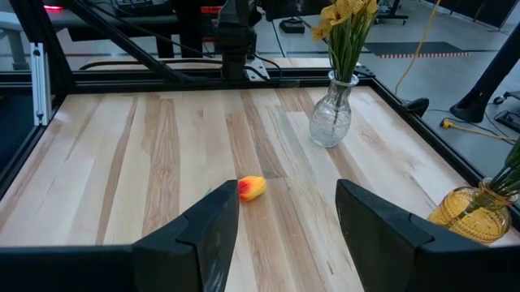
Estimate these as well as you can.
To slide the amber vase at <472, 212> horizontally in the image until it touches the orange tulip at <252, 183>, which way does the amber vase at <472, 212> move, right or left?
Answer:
left
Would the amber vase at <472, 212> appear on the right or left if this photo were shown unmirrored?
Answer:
right
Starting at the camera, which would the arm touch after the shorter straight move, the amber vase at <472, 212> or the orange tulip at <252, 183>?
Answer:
the amber vase
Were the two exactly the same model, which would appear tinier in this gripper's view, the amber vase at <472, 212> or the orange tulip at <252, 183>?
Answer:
the orange tulip
